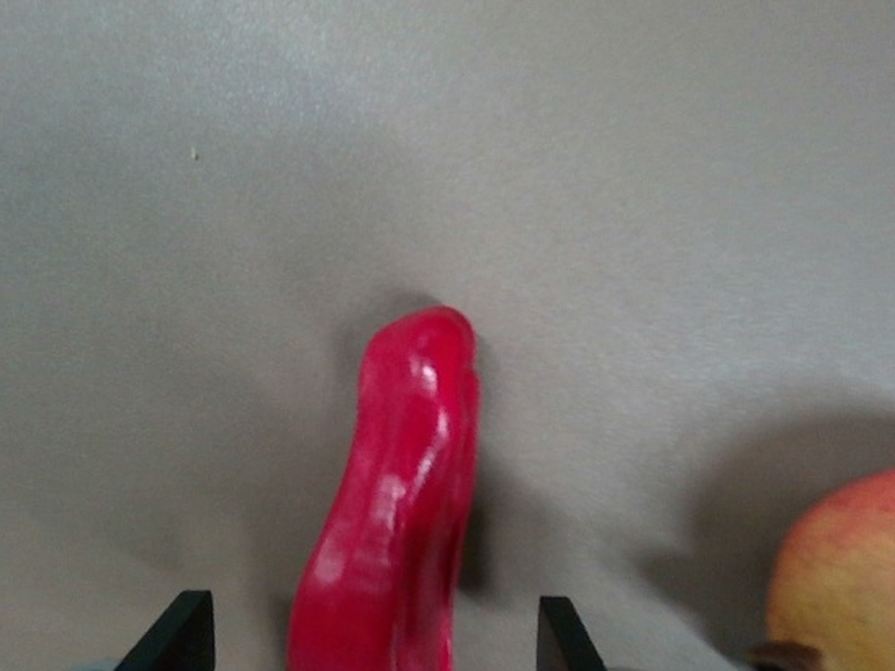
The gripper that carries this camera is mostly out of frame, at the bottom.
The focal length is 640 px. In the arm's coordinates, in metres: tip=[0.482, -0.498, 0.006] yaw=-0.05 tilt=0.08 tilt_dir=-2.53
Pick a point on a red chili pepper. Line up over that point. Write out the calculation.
Red chili pepper: pixel (368, 645)
Spot straight below the gripper: (376, 639)
Gap right in the picture ≈ 0.002 m
Gap up in the picture ≈ 0.014 m
Picture right, in the arm's axes = (cos(yaw), sin(yaw)) = (cos(-0.05), sin(-0.05)) = (0.999, -0.050)
Picture up, in the arm's axes = (-sin(yaw), cos(yaw)) = (0.050, 0.999)
Move = gap right * picture right + gap up * picture up = 0.002 * (0.999, -0.050) + 0.014 * (0.050, 0.999) = (0.003, 0.014) m
Target = tip + move = (0.482, -0.498) + (0.003, 0.014) = (0.485, -0.484) m
Length of the move = sqrt(0.003^2 + 0.014^2) = 0.014 m
Lined up before moving (within 0.02 m)? 0.014 < 0.02, so yes
